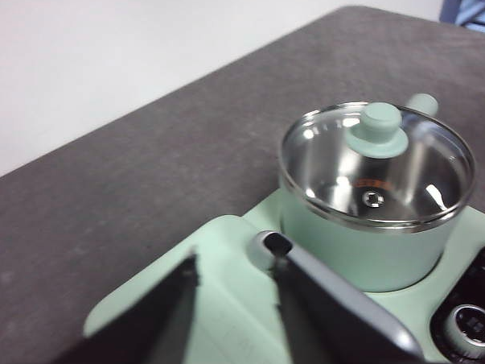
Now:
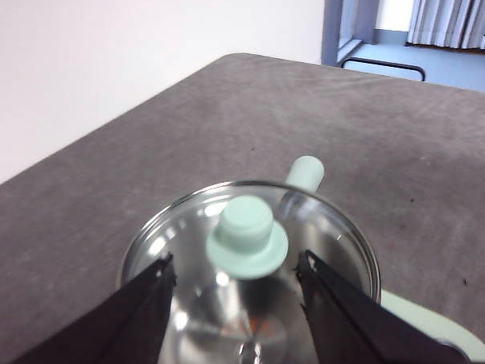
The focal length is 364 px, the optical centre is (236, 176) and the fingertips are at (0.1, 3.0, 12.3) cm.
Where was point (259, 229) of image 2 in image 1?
[390, 123]
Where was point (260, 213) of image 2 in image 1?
[393, 113]
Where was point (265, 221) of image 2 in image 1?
[396, 119]
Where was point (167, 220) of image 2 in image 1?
[315, 121]
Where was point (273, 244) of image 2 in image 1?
[396, 140]
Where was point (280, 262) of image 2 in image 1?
[400, 152]
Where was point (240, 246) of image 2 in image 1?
[372, 137]
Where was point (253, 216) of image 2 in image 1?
[388, 114]
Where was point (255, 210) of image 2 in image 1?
[387, 112]
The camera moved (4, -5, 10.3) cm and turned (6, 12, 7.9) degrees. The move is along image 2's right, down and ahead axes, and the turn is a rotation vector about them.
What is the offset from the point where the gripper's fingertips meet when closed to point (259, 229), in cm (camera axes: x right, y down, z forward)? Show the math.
In image 1: (390, 123)
Lens distortion: small
Corrected for the turn = (390, 123) rotated by (-6, -12, -7.9) degrees = (300, 149)
Shift in y = 149 - 229 = -80 px
Pixels from centre = 149 - 176 = -27 px
Depth = (focal length · move down - pixels from centre · move ahead) / shift = (364 · (-5) - (-27) · 10.3) / (-80) = (-1820 - (-278.1)) / (-80) = -1541.9 / (-80) = 19.3 cm
Right of the camera = (x - centre x) · depth / focal length = (259 - 236) · 19.3 / 364 = 1.2 cm
Down from the camera = (y - centre y) · depth / focal length = (229 - 176) · 19.3 / 364 = 2.8 cm
From the fingertips = (right, down, depth) - fingertips = (1.2, 2.8, 19.3) - (0.1, 3.0, 12.3) = (1.1, -0.2, 7.0) cm
Between the fingers? no
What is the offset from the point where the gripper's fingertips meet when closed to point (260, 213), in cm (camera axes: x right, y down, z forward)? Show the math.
In image 1: (393, 113)
Lens distortion: small
Corrected for the turn = (393, 113) rotated by (-6, -12, -7.9) degrees = (301, 140)
Shift in y = 140 - 213 = -73 px
Pixels from centre = 140 - 176 = -36 px
Depth = (focal length · move down - pixels from centre · move ahead) / shift = (364 · (-5) - (-36) · 10.3) / (-73) = (-1820 - (-370.8)) / (-73) = -1449.2 / (-73) = 19.9 cm
Right of the camera = (x - centre x) · depth / focal length = (260 - 236) · 19.9 / 364 = 1.3 cm
Down from the camera = (y - centre y) · depth / focal length = (213 - 176) · 19.9 / 364 = 2.0 cm
From the fingertips = (right, down, depth) - fingertips = (1.3, 2.0, 19.9) - (0.1, 3.0, 12.3) = (1.2, -1.0, 7.6) cm
Between the fingers? no
